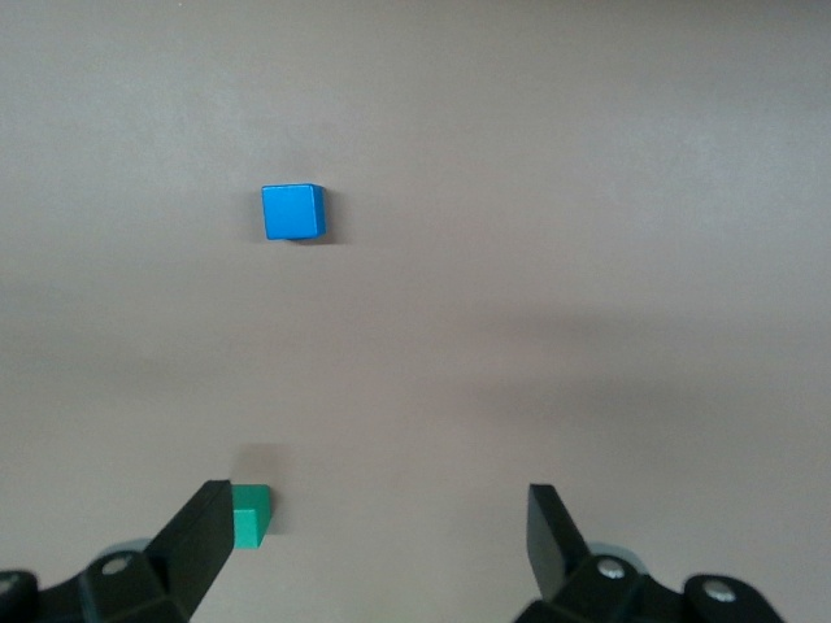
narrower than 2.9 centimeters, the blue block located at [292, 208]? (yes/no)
No.
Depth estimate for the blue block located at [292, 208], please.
Close to 47.1 centimeters.
